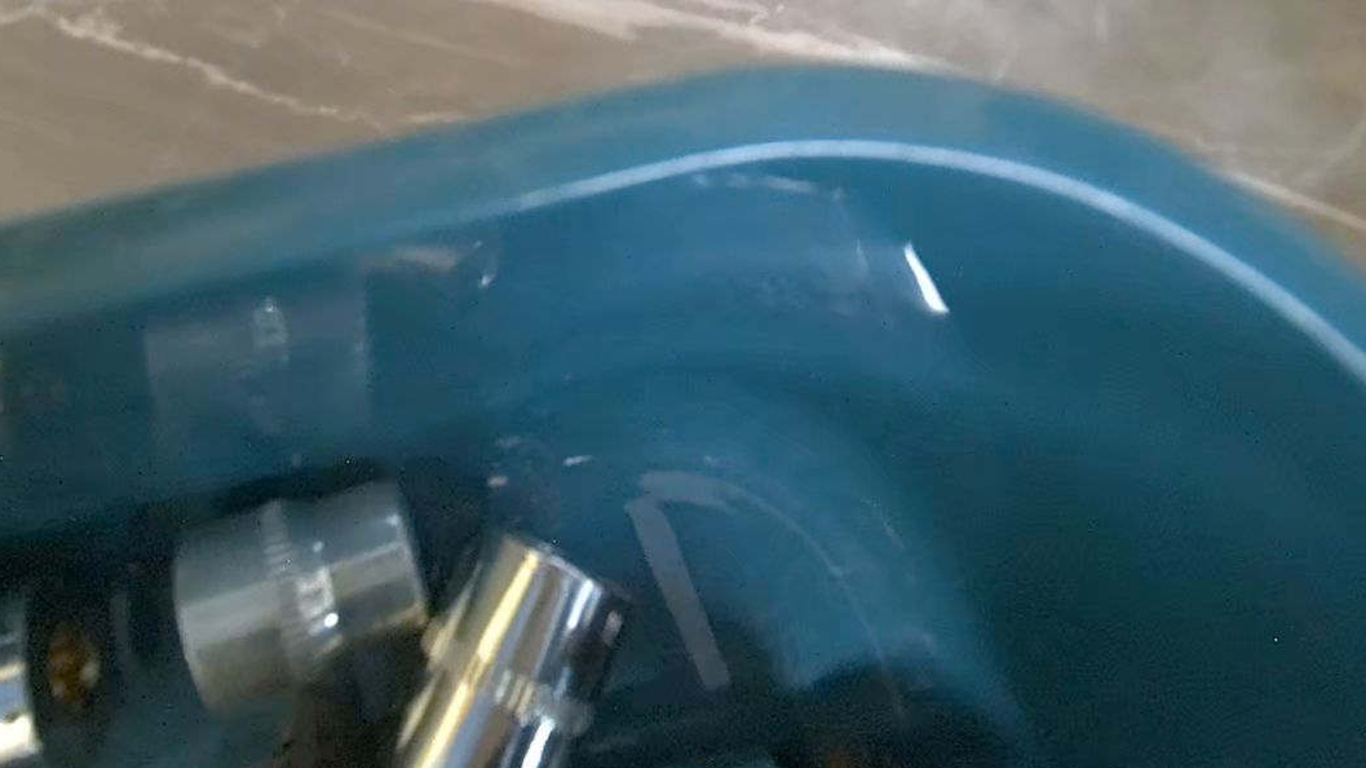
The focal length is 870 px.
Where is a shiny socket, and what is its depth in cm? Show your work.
Position in the image: (522, 635)
Edges: (426, 662), (585, 726)
Span in the image = sqrt((585 - 426)^2 + (726 - 662)^2) = 171 px
True span ≈ 1.7 cm
Distance = focal length * true span / span in the image = 870 * 1.7 / 171 = 8.6 cm
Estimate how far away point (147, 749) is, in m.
0.093
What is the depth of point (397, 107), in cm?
11.0
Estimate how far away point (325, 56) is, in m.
0.110
